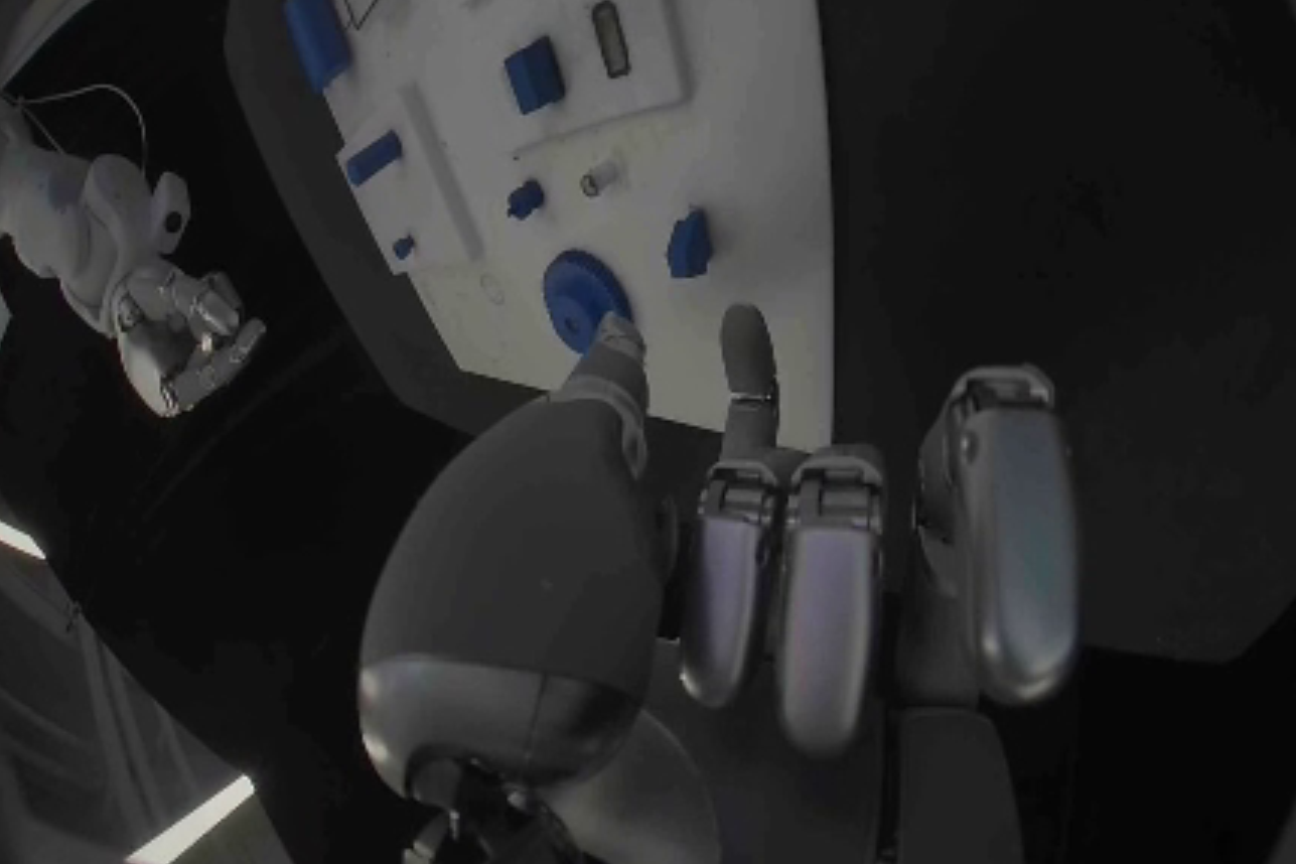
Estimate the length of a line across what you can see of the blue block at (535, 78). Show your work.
Physical size ≈ 2.4 cm
Edge pixels: (524, 45), (544, 105)
Size in pixels = √((544 − 524)² + (105 − 45)²) = 63 px
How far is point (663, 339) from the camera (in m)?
0.239
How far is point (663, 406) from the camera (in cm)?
27.5
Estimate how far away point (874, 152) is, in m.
0.131
